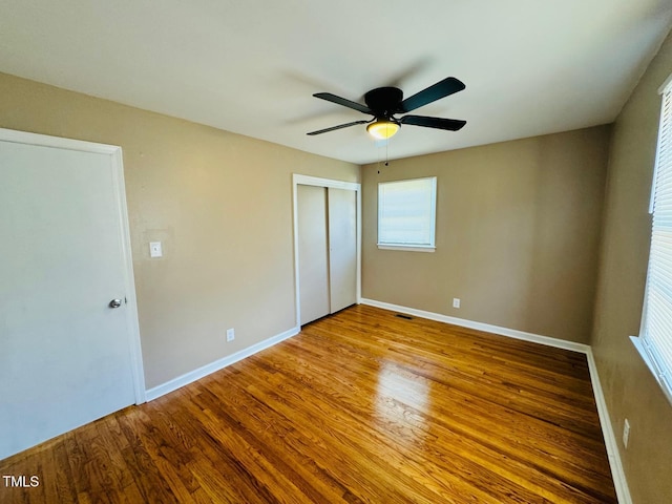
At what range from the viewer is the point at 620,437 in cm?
156

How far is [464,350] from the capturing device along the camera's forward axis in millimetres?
2992

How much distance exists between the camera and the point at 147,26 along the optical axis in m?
1.24

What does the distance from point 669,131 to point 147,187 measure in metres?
3.26

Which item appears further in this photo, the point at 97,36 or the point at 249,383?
the point at 249,383

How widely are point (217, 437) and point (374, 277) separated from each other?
10.4 feet

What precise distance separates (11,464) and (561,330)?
4.83 meters

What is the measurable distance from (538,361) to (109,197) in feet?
13.7

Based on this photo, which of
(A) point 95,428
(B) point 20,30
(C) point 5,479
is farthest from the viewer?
(A) point 95,428

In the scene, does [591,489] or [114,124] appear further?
[114,124]

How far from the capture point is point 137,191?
210 centimetres

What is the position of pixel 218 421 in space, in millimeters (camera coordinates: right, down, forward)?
(-891, 1291, 1994)

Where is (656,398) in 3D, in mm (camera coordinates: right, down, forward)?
(1362, 622, 1112)

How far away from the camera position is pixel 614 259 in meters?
2.06

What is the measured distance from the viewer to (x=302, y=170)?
11.3 ft

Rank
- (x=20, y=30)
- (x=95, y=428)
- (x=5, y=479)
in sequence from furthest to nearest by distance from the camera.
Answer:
(x=95, y=428) > (x=5, y=479) > (x=20, y=30)

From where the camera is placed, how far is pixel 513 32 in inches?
51.2

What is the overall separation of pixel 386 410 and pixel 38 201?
2857 mm

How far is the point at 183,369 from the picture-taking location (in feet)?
8.04

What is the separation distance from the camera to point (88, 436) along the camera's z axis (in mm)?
1874

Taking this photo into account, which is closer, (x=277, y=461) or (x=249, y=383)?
(x=277, y=461)

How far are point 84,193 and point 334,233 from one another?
2.85 meters

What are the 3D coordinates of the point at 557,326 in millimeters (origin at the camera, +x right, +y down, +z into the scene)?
(2540, 851, 3010)
